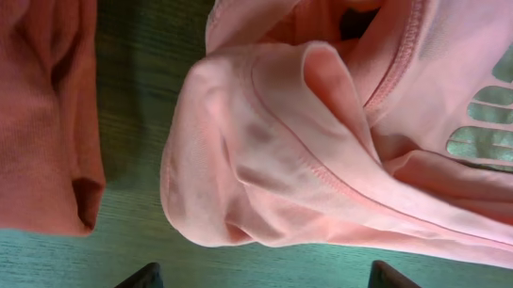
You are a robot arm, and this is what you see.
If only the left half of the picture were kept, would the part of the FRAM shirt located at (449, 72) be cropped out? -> yes
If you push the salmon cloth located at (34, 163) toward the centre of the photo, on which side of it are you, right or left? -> left
